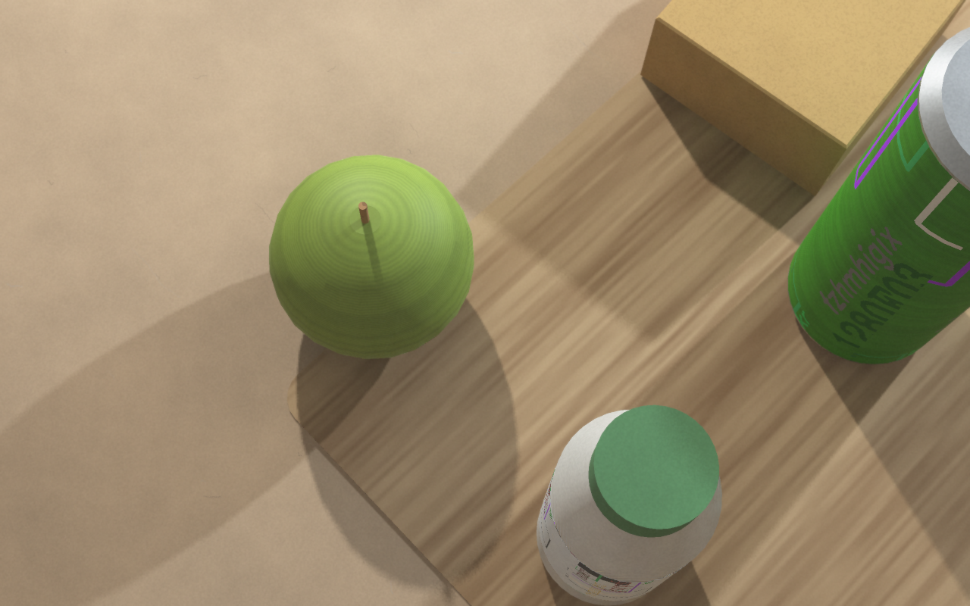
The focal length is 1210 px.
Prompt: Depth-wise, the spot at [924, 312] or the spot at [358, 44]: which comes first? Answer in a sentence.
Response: That's the spot at [924, 312].

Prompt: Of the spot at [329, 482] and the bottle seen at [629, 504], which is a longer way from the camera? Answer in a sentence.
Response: The spot at [329, 482] is more distant.

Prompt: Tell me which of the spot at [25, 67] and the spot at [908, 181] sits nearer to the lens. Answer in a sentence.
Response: I'd say the spot at [908, 181].

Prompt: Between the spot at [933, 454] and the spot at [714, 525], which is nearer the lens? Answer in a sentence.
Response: The spot at [714, 525] is nearer the lens.

